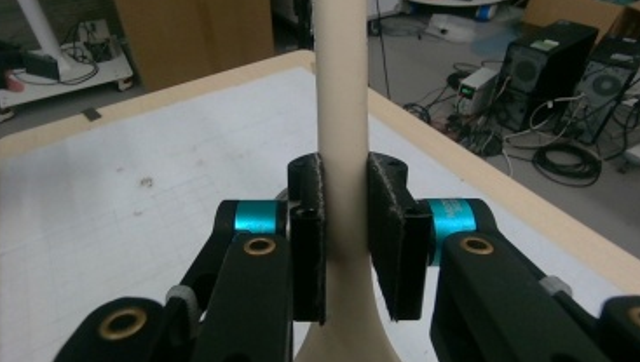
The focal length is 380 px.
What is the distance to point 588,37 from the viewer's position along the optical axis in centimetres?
152.1

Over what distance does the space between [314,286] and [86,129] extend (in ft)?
2.125

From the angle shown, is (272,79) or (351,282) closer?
(351,282)

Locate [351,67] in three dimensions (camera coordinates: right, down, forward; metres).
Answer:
(0.008, -0.029, 0.095)

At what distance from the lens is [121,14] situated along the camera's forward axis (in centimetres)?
166.5

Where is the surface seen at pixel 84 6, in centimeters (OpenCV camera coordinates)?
(-135.1, -100.7, 208.3)

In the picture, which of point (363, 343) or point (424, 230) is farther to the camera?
point (363, 343)

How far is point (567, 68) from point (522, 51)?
0.723 feet

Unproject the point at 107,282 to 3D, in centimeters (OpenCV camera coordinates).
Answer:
(-21.2, 10.1, 36.9)

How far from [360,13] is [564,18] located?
8.753ft

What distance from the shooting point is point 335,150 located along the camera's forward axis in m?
0.099

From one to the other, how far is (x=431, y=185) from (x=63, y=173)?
0.482m

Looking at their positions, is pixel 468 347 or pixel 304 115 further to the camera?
pixel 304 115

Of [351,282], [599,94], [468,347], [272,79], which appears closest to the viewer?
[468,347]

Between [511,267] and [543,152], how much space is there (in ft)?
5.604

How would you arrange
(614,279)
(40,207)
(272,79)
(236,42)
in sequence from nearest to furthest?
(614,279)
(40,207)
(272,79)
(236,42)

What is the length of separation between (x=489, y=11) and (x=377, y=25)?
801 millimetres

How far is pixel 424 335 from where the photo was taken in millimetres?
331

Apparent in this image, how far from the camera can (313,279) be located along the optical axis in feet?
0.258

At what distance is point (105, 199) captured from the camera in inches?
18.01

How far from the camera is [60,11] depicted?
2.040 m

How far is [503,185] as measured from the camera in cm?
48.1

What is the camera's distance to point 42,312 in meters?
0.346
